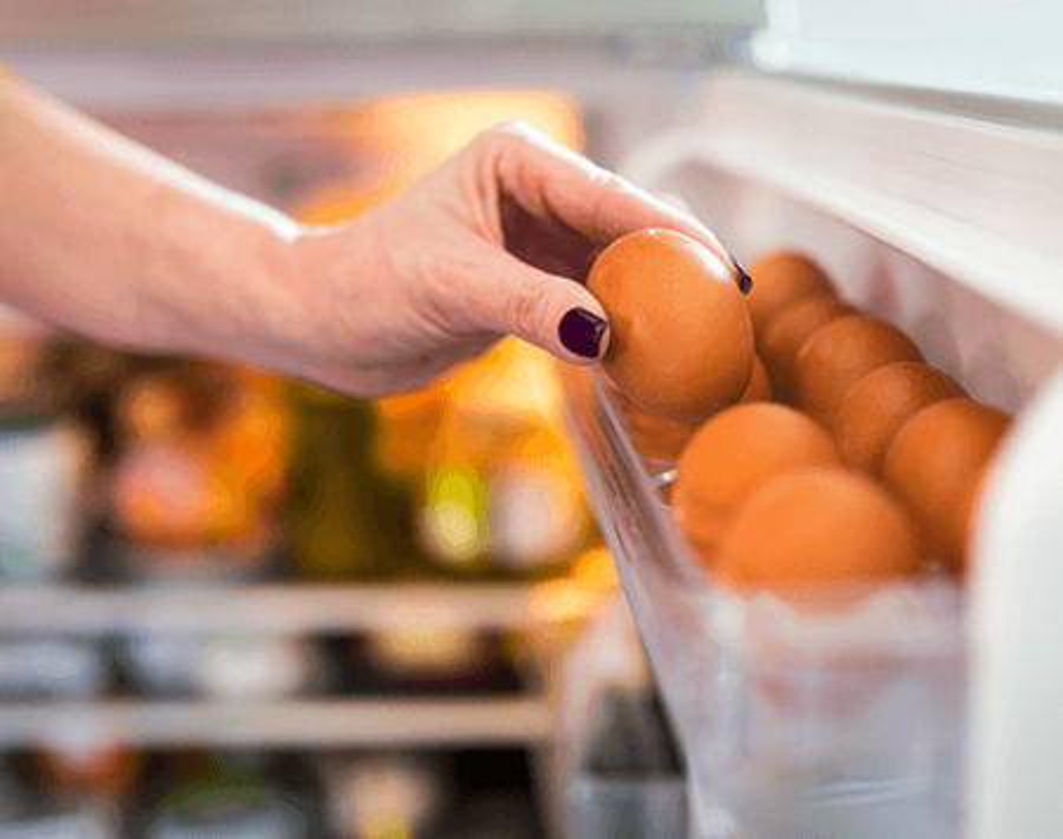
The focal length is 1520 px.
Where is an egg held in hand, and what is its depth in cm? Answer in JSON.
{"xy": [674, 324], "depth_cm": 39.0}
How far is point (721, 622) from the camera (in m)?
0.29
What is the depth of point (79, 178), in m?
0.54
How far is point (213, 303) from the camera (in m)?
0.53
